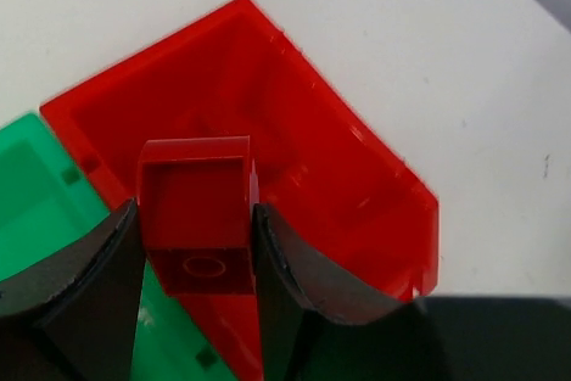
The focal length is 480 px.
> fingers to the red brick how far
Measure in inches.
0.6 inches
